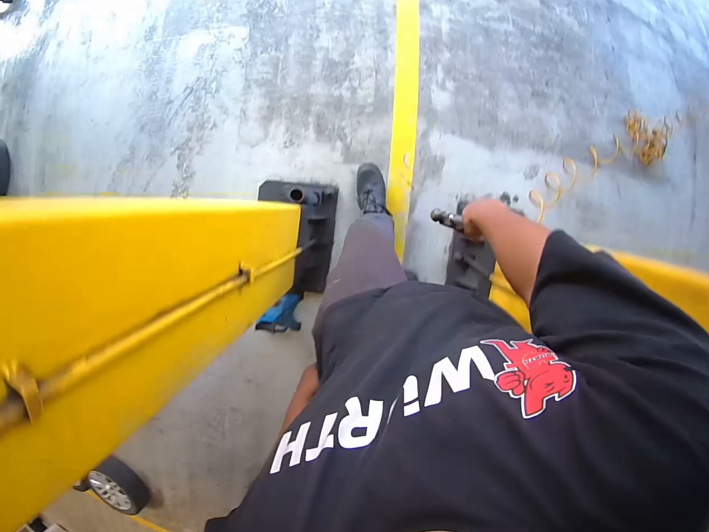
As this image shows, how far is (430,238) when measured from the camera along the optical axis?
54.38 inches

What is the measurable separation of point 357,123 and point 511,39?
0.851m

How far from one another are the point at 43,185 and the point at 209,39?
4.451 ft

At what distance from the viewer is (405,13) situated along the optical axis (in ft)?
3.909

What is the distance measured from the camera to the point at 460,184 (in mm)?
1349

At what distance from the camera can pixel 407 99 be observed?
1.281 metres

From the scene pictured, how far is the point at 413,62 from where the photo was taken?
1.232 m

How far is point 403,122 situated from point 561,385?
1.299 meters

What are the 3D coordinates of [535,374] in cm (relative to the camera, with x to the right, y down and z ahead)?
(12.6, 7.6, 20.4)

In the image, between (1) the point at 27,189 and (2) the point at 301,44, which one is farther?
(1) the point at 27,189

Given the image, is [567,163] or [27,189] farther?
[27,189]

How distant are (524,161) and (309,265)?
102.7 centimetres

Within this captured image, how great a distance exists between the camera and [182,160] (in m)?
1.341

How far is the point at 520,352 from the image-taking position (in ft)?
0.805

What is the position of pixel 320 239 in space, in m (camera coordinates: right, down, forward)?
(-0.136, -0.107, 1.365)

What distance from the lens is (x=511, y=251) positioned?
16.26 inches

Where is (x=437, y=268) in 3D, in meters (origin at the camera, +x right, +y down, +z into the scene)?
(0.347, 0.012, 1.396)

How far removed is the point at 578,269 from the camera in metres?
0.261

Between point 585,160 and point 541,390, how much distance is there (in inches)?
60.04

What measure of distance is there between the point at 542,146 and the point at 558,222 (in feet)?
1.083
